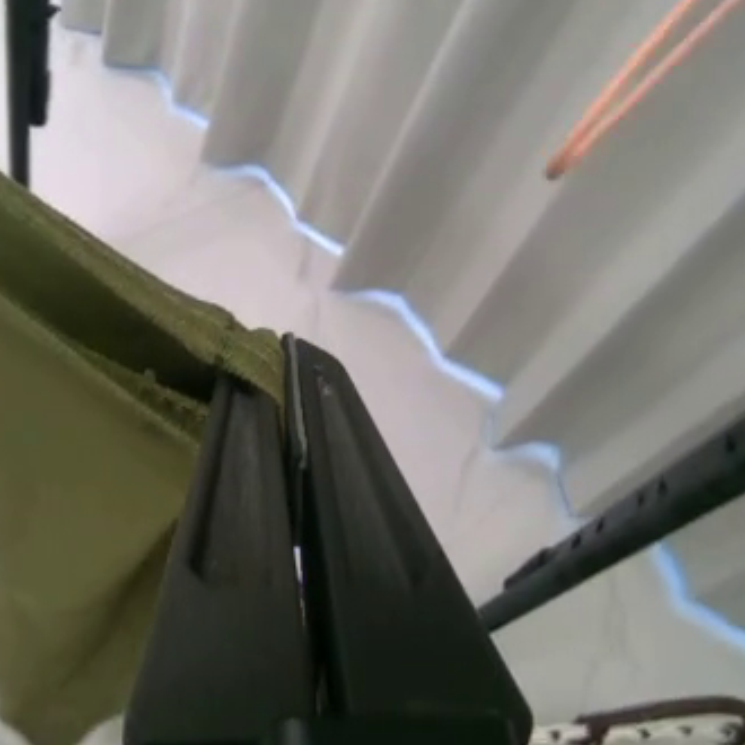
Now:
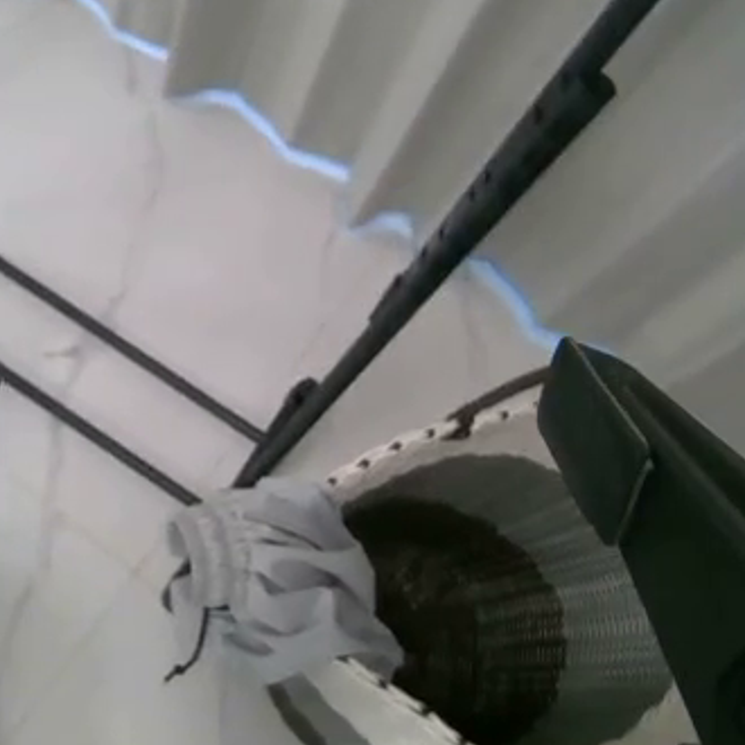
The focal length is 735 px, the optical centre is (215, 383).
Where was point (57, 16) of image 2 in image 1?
[246, 201]
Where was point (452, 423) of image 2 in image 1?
[581, 728]
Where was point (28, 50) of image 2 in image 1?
[213, 227]
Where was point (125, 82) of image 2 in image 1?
[296, 269]
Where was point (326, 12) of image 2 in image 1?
[504, 243]
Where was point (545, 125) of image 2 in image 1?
[736, 459]
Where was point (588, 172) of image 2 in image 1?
out of view
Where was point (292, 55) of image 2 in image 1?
[462, 274]
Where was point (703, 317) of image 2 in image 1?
out of view
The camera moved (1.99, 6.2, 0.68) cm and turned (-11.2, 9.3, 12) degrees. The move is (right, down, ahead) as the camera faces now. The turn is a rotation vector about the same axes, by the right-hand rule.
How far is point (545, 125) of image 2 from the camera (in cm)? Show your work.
In image 1: (736, 459)
Lens distortion: too large to triangulate
Estimated depth ≈ 45.0 cm
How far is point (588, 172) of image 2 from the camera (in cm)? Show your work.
In image 1: out of view, so can't triangulate
Estimated depth ≈ 109.7 cm
